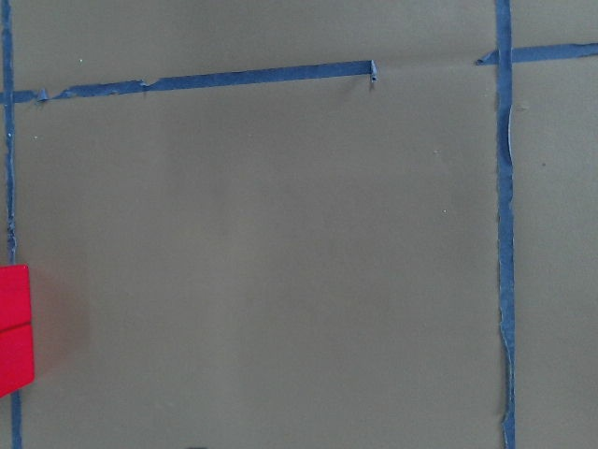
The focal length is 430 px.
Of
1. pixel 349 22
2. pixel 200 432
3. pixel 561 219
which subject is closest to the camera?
pixel 561 219

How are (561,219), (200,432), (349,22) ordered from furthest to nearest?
(200,432) > (349,22) > (561,219)

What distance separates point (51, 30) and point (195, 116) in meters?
0.149

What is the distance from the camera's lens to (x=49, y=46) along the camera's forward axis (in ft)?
1.182

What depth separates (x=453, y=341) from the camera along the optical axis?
309mm

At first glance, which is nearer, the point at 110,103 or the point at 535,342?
the point at 535,342

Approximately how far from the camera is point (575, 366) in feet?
0.968

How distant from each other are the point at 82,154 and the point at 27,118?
0.061 metres

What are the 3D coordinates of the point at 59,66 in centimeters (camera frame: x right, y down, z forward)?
(-20.1, -13.0, 35.9)

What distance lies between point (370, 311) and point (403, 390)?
62mm

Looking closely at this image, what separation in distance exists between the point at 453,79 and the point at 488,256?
128 millimetres

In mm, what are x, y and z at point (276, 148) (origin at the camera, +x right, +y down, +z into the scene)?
(-18, -57, 329)

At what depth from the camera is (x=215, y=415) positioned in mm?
339

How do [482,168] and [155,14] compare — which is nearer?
[482,168]

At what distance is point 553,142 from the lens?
296 millimetres

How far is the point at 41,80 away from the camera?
362 millimetres

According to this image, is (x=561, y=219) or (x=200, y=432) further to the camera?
(x=200, y=432)

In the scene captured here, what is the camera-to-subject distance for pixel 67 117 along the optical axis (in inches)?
14.10

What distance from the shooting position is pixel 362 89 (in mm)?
318

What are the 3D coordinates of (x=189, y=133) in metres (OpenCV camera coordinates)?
(-0.087, -0.071, 0.341)

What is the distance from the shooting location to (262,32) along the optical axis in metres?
0.330

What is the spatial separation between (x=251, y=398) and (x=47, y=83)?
0.308 m

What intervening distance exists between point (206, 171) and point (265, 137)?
5.4cm
